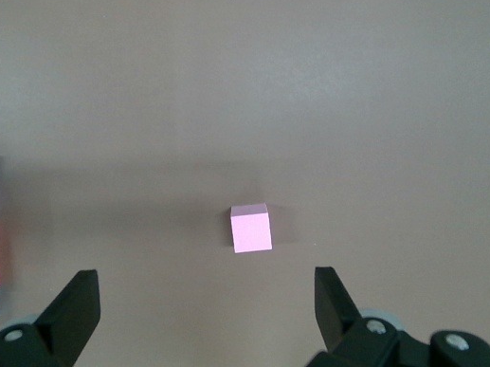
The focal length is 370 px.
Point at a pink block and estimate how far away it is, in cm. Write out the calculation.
Position in the image: (250, 228)
Edges: (249, 205), (253, 251)
Size in pixels = sqrt((253 - 249)**2 + (251 - 205)**2) = 46 px
Actual size ~ 7.6 cm
Depth = focal length * actual size / size in pixels = 370 * 7.6 / 46 = 61.1 cm
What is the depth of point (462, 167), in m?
0.620
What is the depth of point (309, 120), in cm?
62.3
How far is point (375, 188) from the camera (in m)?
0.629
